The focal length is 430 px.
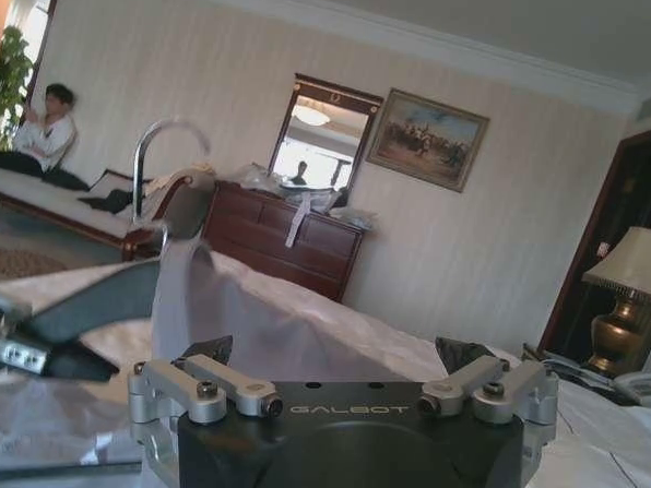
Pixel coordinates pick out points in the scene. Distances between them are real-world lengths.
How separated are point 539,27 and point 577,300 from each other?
78.43 inches

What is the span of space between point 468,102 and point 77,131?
11.361 feet

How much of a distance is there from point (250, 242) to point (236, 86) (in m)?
1.442

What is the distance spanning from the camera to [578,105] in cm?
333.2

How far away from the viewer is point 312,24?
356.0 centimetres

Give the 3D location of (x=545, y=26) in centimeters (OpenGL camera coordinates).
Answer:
(147.8, 146.3, -289.1)

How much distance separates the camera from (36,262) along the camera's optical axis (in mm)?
2764

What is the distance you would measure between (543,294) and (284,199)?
218.7 centimetres

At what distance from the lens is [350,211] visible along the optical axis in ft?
10.428

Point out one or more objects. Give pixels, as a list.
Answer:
- jacket (263, 330)

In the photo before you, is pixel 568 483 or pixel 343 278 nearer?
pixel 568 483

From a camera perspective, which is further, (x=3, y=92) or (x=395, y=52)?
(x=3, y=92)

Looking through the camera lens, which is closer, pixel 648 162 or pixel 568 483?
pixel 568 483

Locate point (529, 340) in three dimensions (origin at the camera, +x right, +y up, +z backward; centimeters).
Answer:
(163.9, -77.6, -345.9)

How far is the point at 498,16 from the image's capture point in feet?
9.653

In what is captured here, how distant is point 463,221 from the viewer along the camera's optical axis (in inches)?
137.24

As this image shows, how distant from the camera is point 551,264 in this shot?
341.5cm

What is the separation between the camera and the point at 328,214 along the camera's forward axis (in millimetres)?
3195
